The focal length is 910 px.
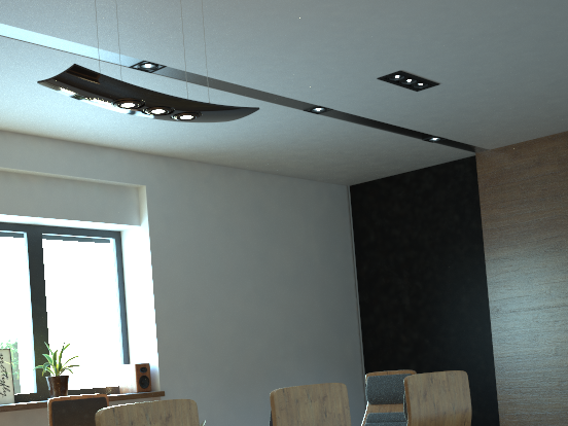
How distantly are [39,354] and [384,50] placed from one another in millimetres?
4723

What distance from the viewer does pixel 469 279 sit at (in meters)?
11.7

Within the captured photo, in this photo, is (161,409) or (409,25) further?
(409,25)

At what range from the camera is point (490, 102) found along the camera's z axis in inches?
370

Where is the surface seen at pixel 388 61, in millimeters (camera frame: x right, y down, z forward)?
(884, -1271, 7912)

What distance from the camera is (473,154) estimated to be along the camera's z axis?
11733 mm

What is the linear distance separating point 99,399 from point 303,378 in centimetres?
621

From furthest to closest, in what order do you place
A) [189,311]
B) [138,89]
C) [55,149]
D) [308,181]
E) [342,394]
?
1. [308,181]
2. [189,311]
3. [55,149]
4. [138,89]
5. [342,394]

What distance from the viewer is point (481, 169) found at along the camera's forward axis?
456 inches

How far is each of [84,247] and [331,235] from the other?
380 centimetres

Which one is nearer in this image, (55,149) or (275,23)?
(275,23)

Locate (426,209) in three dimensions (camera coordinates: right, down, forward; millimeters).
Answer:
(1893, -42, 12190)

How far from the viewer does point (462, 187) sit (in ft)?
38.9

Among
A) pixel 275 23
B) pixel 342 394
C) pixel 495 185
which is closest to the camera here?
pixel 342 394

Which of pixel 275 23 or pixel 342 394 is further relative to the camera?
pixel 275 23

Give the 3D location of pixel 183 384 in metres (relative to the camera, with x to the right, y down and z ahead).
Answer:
(-1.14, 1.93, 10.17)

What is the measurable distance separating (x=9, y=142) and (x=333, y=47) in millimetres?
3528

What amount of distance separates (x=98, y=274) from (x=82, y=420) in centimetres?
471

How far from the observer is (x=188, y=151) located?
10439 millimetres

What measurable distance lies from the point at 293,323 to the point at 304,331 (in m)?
0.22

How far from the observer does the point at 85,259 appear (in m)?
10.1

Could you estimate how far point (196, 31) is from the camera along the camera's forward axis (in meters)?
6.92

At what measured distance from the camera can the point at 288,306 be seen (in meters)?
11.7
